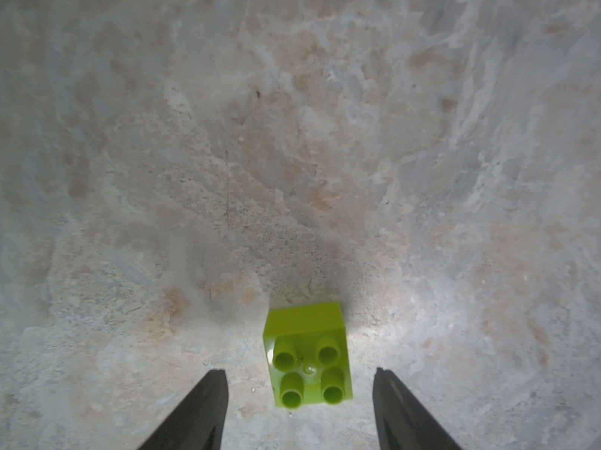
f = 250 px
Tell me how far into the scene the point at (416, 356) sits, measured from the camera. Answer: Approximately 11.0 centimeters.
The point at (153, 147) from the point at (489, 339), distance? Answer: approx 15.7 centimeters
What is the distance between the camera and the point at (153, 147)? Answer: Estimated at 9.4 centimeters.
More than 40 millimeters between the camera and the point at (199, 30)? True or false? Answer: true
